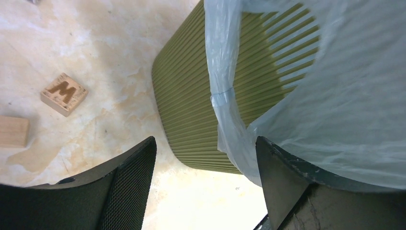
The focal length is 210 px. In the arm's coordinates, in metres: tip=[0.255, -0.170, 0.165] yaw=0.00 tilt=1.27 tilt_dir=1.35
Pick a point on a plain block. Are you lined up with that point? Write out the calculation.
Plain block: pixel (12, 131)
Spot straight below the gripper: (138, 160)
Offset right in the picture ≈ -0.123 m
Offset up in the picture ≈ 0.014 m
Picture right, in the arm's axes = (cos(yaw), sin(yaw)) = (cos(0.00), sin(0.00)) = (1.000, 0.000)
Picture up, in the arm's axes = (-sin(yaw), cos(yaw)) = (0.000, 1.000)
Move = offset right × picture right + offset up × picture up = -0.123 × (1.000, 0.000) + 0.014 × (0.000, 1.000) = (-0.123, 0.014) m
New position = tip + move = (0.255, -0.170) + (-0.123, 0.014) = (0.132, -0.156) m
Length of the move = √((-0.123)² + 0.014²) = 0.124 m
Lined up (within 0.02 m)? 0.124 ≥ 0.02, so no
